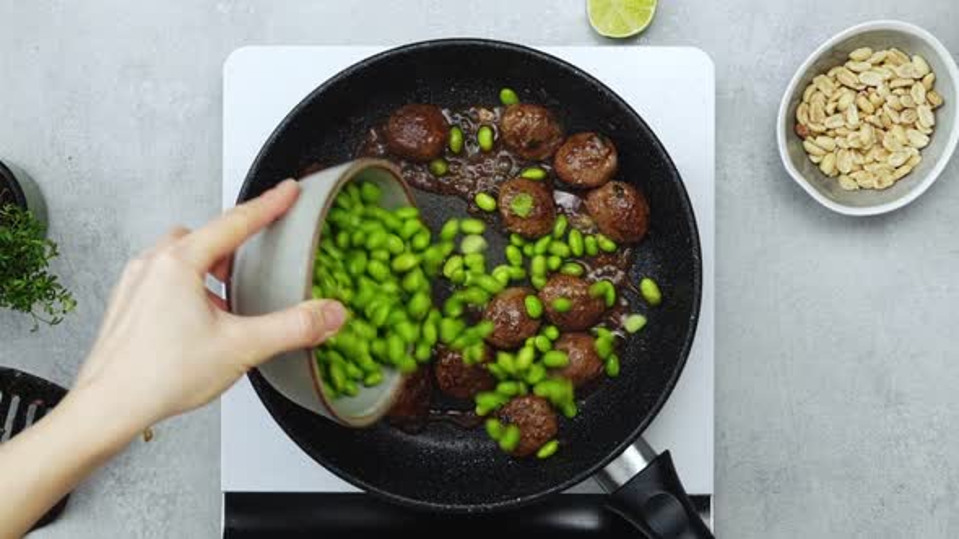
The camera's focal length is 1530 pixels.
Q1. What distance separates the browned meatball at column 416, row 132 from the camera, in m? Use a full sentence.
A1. Measured from the camera, the browned meatball at column 416, row 132 is 0.952 m away.

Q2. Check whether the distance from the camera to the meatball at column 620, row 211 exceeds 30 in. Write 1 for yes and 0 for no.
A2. 1

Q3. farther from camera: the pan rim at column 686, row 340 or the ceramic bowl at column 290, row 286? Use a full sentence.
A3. For the pan rim at column 686, row 340 versus the ceramic bowl at column 290, row 286, the deeper object is the pan rim.

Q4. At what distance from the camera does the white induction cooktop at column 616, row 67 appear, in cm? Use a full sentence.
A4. Along the camera's viewing axis, the white induction cooktop at column 616, row 67 is 97.2 cm out.

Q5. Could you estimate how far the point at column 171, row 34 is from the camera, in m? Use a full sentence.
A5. In camera coordinates, the point at column 171, row 34 has a depth of 1.011 m.

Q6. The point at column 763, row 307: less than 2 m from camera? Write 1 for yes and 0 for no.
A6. 1

